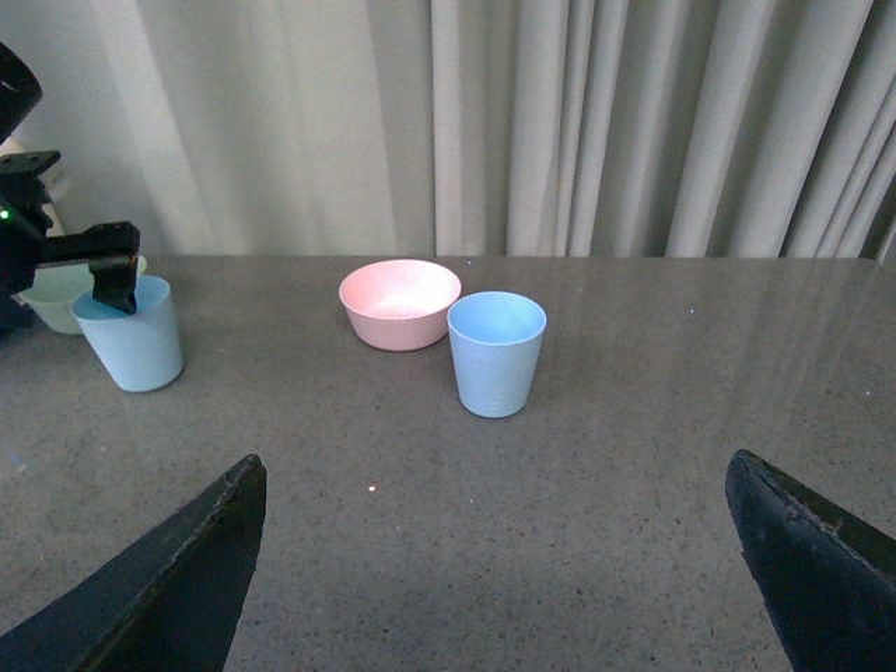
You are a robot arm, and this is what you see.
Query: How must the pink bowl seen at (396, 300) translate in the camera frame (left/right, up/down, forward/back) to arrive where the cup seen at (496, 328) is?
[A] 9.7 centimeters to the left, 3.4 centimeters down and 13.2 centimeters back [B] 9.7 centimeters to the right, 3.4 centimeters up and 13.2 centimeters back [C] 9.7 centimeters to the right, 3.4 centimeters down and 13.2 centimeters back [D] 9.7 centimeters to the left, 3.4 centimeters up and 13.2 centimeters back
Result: [C]
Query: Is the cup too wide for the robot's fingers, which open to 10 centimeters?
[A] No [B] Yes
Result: [A]
